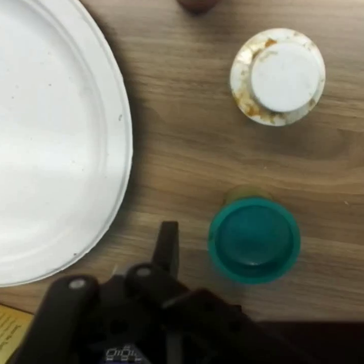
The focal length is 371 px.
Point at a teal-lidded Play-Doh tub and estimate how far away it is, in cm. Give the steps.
Location: (255, 240)
Endpoints: (207, 246), (299, 233)
Size in the image = √((299 - 207)² + (246 - 233)²) = 93 px
Actual size ≈ 5.0 cm
Distance = focal length · actual size / size in the image = 371 · 5.0 / 93 = 19.9 cm
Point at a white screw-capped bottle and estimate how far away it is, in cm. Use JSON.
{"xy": [286, 76], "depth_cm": 14.1}
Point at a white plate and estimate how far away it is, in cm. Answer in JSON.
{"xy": [10, 151], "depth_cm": 25.1}
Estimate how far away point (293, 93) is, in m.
0.14
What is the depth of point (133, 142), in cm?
24.8
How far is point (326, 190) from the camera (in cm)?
25.1
